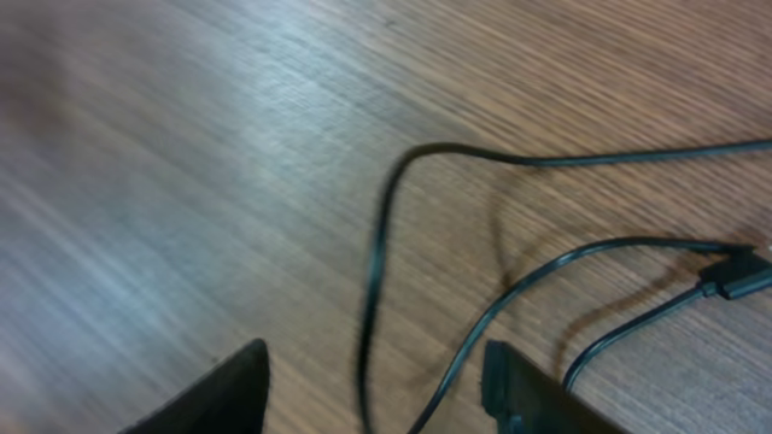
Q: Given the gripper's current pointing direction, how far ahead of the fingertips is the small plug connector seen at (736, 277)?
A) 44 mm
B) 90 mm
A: A
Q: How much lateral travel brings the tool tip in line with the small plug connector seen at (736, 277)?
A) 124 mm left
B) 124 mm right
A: B
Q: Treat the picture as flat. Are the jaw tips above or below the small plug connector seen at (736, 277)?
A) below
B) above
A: A
